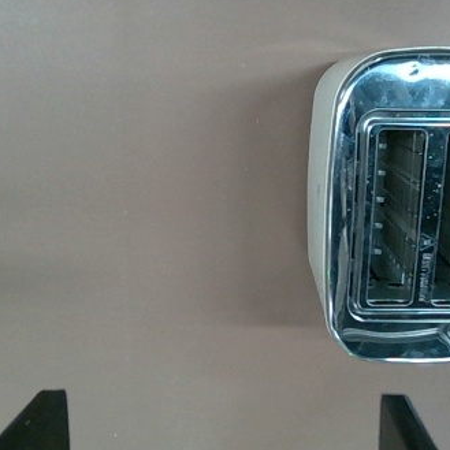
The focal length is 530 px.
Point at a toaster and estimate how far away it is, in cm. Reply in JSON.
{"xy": [431, 212], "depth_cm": 40.4}
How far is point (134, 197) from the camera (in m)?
0.577
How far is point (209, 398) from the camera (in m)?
0.642
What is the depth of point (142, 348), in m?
0.623
